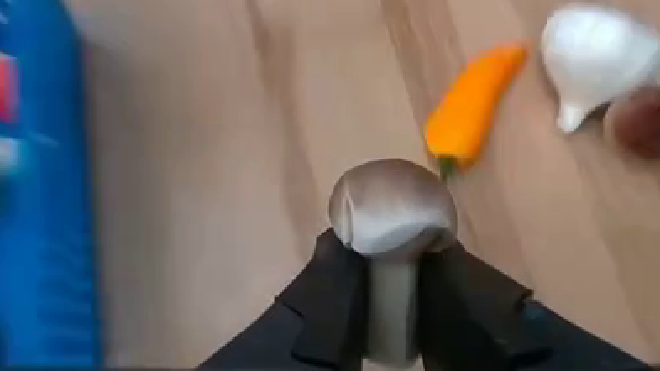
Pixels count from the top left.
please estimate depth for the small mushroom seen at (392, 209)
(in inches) 3.2 in
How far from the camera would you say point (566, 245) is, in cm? 16.7 cm
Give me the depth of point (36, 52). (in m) 0.138 m
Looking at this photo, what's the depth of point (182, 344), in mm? 163 mm
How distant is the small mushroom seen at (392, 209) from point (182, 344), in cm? 10.6 cm
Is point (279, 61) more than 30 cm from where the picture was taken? no
